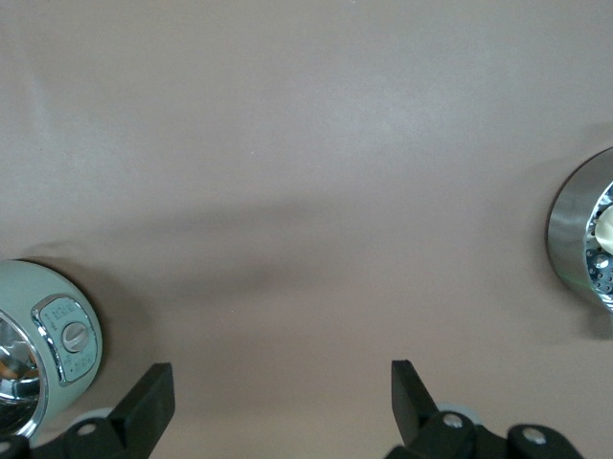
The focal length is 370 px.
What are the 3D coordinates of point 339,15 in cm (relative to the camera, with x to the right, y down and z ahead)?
(3.9, -27.5, 46.9)

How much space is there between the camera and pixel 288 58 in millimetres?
485

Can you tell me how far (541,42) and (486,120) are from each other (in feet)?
0.363

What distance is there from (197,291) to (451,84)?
46.0 centimetres

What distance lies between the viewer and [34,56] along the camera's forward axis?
19.68 inches

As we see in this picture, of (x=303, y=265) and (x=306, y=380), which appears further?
(x=306, y=380)

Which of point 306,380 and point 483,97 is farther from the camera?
point 306,380

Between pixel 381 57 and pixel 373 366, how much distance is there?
443 millimetres

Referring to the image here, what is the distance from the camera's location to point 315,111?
499mm

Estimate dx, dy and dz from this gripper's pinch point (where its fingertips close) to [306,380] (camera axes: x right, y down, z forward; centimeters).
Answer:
(0.8, 17.4, 41.5)

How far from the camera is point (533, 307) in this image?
53.4cm

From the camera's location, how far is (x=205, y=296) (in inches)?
22.11

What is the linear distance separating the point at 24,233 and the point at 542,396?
2.716ft

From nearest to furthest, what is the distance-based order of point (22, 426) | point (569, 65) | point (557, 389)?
point (569, 65) < point (22, 426) < point (557, 389)

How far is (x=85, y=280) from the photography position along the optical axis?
567 millimetres

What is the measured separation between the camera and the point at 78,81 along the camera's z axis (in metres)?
0.504

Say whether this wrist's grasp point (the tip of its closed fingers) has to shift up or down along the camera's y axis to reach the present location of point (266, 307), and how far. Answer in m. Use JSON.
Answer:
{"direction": "down", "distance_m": 0.056}

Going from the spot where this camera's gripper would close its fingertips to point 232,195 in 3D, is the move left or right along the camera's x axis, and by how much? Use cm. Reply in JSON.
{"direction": "left", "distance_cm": 9.8}

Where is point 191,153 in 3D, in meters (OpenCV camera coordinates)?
(-0.165, -0.109, 0.518)

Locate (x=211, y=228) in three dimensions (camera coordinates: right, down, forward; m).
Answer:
(-0.142, -0.004, 0.539)

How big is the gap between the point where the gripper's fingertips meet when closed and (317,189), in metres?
0.375

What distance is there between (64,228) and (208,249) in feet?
0.725

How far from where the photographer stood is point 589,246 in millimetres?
468

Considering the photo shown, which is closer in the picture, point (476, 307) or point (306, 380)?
point (476, 307)

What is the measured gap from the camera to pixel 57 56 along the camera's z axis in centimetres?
49.8

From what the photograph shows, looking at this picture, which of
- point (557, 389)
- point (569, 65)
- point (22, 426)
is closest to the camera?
point (569, 65)

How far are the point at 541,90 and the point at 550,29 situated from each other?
72 millimetres
